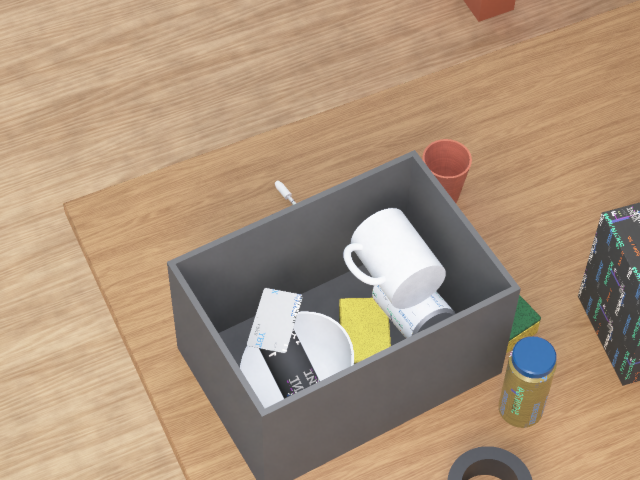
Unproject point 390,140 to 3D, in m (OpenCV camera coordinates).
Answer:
(0.110, -0.156, 2.363)

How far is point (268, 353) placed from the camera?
6.488 feet

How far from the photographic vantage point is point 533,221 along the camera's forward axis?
2.278 m

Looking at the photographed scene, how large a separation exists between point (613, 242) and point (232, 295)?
0.526 m

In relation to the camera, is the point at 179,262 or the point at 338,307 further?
the point at 338,307

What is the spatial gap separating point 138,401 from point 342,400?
1.081 meters

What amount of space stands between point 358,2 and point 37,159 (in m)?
0.845

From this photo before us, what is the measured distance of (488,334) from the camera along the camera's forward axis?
200.3 centimetres

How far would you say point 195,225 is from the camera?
2.265 metres

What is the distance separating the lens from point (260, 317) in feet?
6.519

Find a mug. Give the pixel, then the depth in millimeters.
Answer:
(395,259), 1991 millimeters

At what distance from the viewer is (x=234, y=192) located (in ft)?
7.550

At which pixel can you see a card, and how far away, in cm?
[274,320], 198.2 cm

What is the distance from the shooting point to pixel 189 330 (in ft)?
6.611

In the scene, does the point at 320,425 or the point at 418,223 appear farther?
the point at 418,223

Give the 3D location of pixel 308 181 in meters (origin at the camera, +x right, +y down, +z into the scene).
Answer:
(-0.018, -0.090, 2.315)

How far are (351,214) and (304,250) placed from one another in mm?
83

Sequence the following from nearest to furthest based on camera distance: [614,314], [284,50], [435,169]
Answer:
[614,314] → [435,169] → [284,50]

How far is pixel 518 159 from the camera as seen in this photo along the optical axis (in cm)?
234.5
